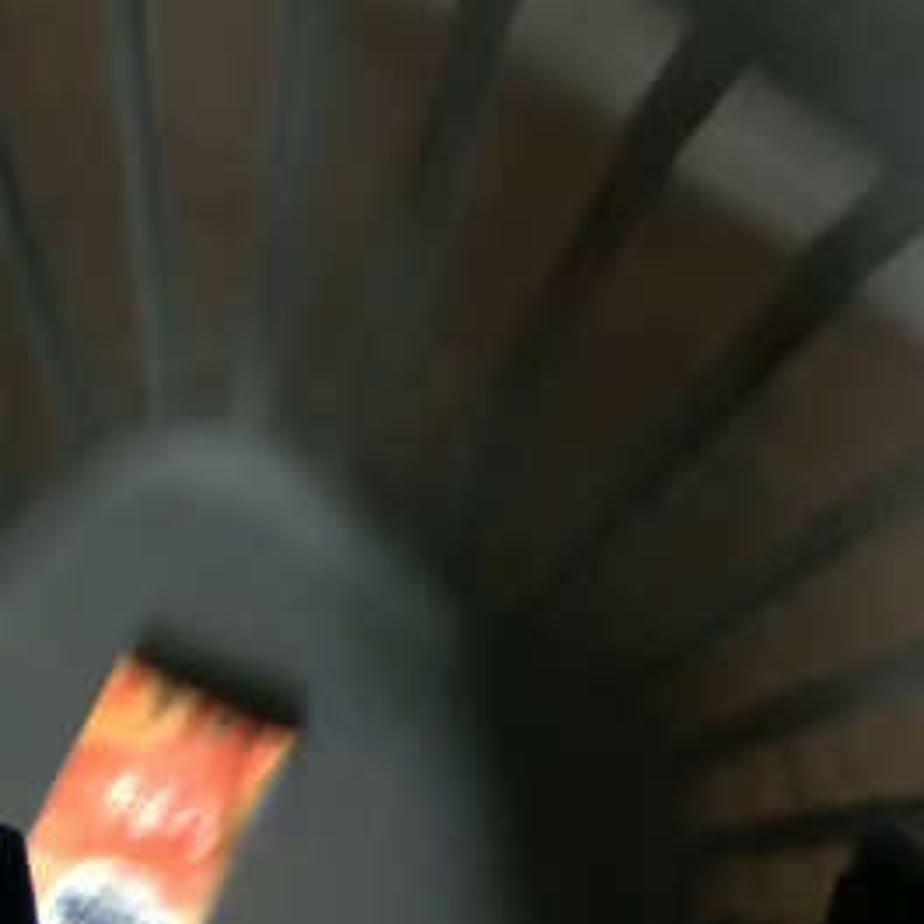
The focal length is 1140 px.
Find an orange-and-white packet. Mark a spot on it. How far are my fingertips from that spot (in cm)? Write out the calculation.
Where the fingertips would meet: pixel (416, 891), depth ~ 9.5 cm
Orange-and-white packet: pixel (176, 761), depth ~ 34.0 cm
Ahead = object depth - fingertip depth = 34.0 - 9.5 = 24.5 cm
Right of the fingertips ~ -7.4 cm
Down from the fingertips ~ 4.8 cm
Distance = sqrt(ahead**2 + right**2 + down**2) = sqrt(24.5**2 + (-7.4)**2 + 4.8**2) = 26.0 cm
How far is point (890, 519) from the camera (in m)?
0.21
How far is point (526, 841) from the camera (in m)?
0.35
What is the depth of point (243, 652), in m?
0.36
